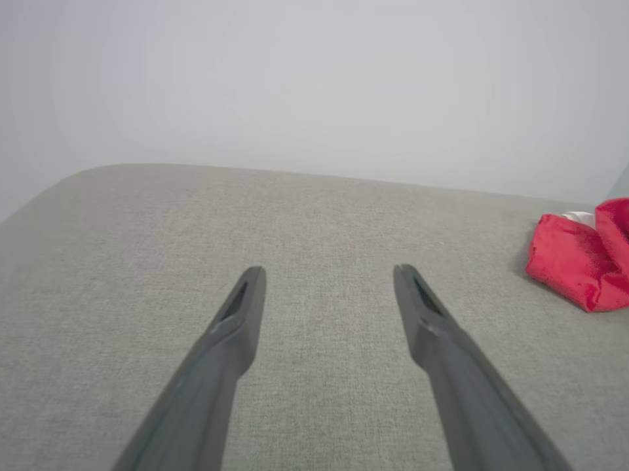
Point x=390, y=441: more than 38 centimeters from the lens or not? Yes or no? no
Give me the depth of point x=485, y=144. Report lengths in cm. roughly 59.9 centimeters
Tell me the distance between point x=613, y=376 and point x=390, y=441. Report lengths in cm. roughly 17.9 centimeters
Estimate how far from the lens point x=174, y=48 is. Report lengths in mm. roughly 471 millimeters
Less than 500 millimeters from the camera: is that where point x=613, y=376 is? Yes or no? yes
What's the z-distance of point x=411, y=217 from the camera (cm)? roughly 36.7 centimeters
